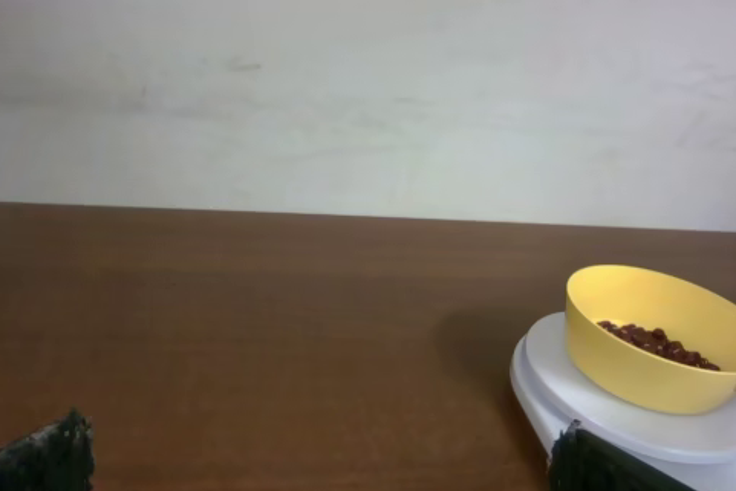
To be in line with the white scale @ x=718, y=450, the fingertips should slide 226 mm to the right.
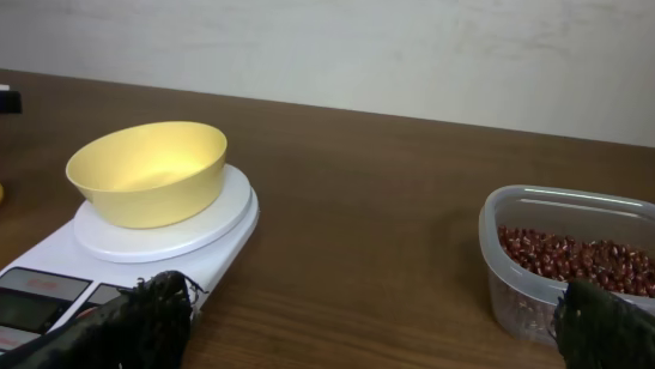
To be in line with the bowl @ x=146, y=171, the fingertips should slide 224 mm to the left.
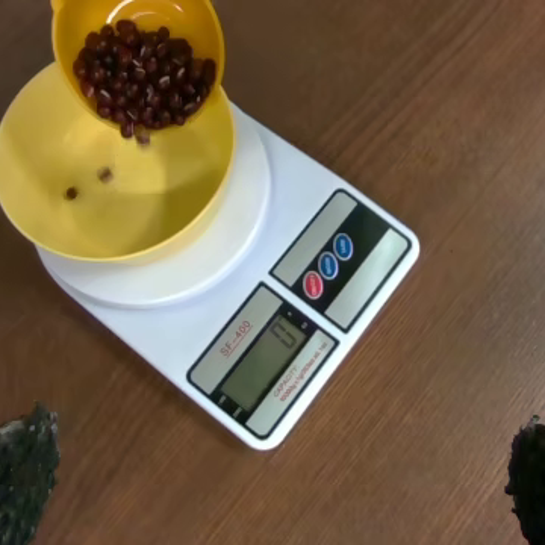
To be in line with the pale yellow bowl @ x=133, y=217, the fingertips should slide 87 mm to the left.
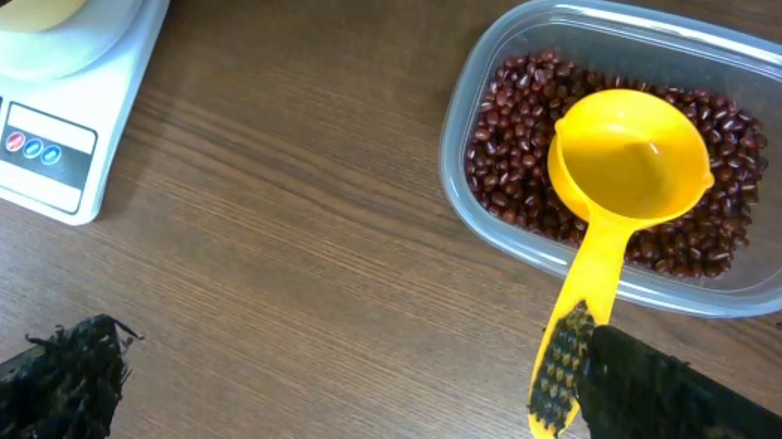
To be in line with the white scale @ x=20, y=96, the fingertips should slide 217 mm to the left.
